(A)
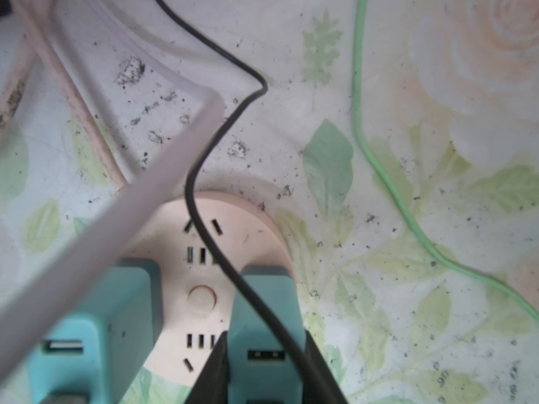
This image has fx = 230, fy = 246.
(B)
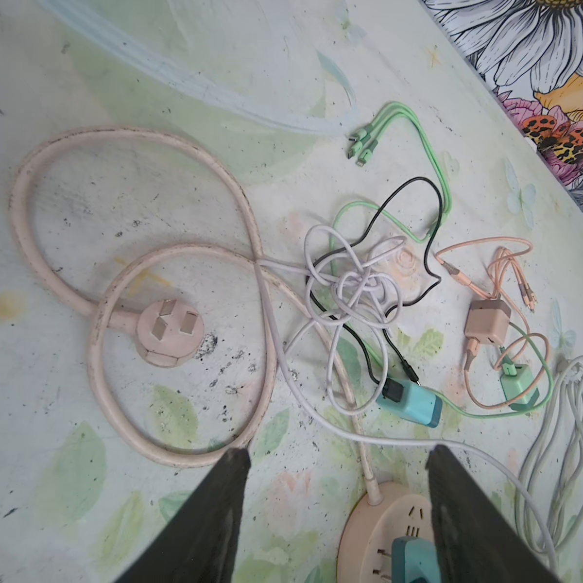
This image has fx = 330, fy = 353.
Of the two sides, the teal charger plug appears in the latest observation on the right.
